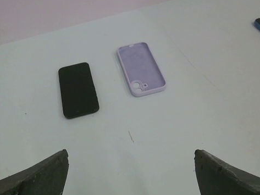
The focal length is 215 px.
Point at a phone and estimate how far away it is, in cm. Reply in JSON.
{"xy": [77, 89], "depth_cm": 45.1}
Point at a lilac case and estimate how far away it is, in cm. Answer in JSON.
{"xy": [141, 69], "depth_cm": 47.4}
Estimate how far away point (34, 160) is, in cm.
38.0
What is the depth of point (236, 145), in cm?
36.9
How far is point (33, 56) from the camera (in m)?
0.526
